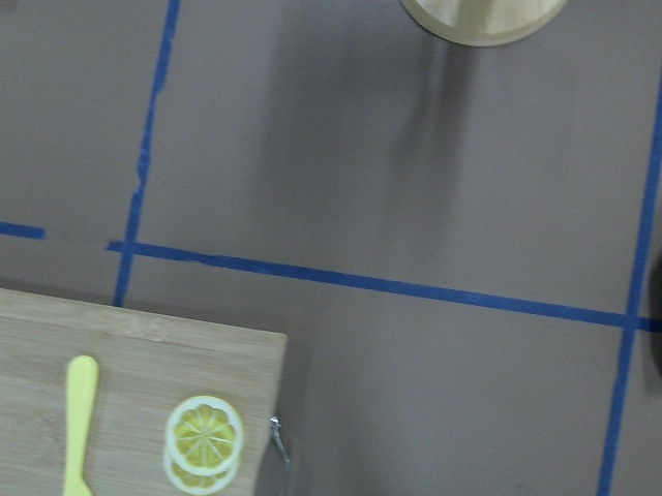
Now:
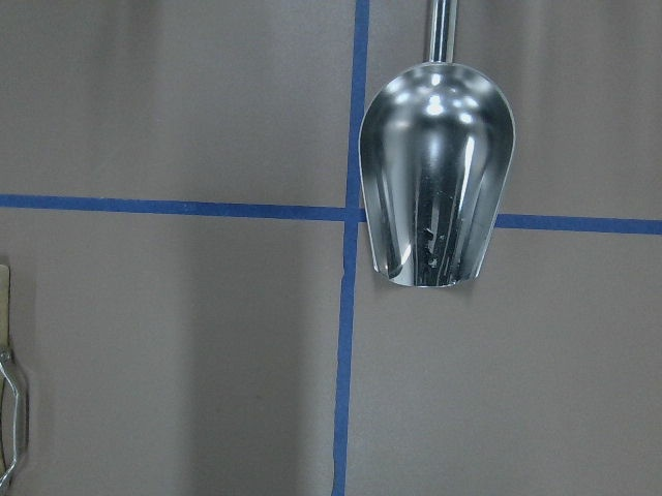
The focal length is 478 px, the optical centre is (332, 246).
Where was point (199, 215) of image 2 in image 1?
[482, 306]
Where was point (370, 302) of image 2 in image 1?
[640, 406]
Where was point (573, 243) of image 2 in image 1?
out of view
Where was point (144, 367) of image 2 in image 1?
[412, 446]
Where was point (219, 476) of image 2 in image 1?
out of view
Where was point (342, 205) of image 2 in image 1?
[623, 312]
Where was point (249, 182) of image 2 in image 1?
[535, 280]
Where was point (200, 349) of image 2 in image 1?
[469, 434]
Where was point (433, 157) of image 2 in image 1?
out of view
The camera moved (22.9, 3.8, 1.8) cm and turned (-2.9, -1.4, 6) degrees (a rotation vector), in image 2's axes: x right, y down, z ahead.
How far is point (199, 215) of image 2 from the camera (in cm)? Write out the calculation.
Match in image 1: (482, 306)
Lens distortion: small
Without the rotation = (482, 306) rotated by (2.9, 1.4, -6) degrees = (498, 265)
Parallax in x = 498 - 199 = 299 px
Pixels from centre = 498 - 332 = 166 px
Depth = (focal length * move right - pixels from centre * move ahead) / parallax = (478 * 22.9 - 166 * 1.8) / 299 = (10946.2 - 298.8) / 299 = 10647.4 / 299 = 35.6 cm
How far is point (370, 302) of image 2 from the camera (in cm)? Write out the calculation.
Match in image 1: (640, 406)
Lens distortion: small
Without the rotation = (640, 406) rotated by (2.9, 1.4, -6) degrees = (666, 348)
Parallax in x = 666 - 370 = 296 px
Pixels from centre = 666 - 332 = 334 px
Depth = (focal length * move right - pixels from centre * move ahead) / parallax = (478 * 22.9 - 334 * 1.8) / 296 = (10946.2 - 601.2) / 296 = 10345 / 296 = 34.9 cm
